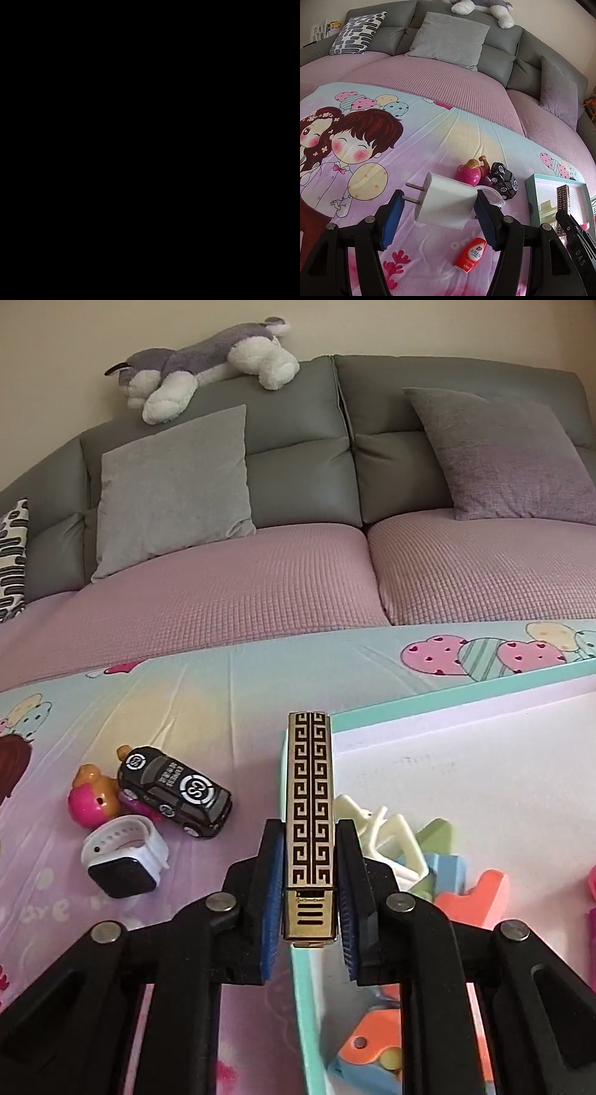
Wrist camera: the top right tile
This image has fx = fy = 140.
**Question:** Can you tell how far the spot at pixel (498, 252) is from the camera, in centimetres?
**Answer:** 15.7 centimetres

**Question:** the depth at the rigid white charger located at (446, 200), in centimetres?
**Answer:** 10.2 centimetres

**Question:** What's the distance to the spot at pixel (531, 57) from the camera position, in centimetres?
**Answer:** 70.6 centimetres

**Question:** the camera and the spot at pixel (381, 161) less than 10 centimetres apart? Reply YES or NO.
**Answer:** NO

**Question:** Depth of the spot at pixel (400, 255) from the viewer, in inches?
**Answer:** 5.0 inches

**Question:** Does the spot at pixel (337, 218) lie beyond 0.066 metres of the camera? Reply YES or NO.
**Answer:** YES

